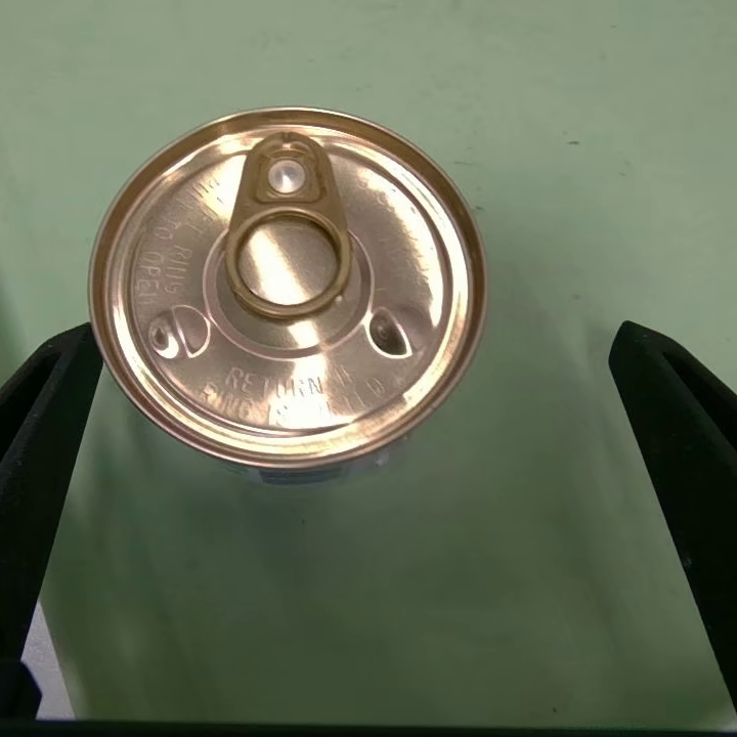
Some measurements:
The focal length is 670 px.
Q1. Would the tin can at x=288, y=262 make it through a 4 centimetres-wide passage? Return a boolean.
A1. false

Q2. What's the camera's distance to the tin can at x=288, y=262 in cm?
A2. Around 11.3 centimetres.

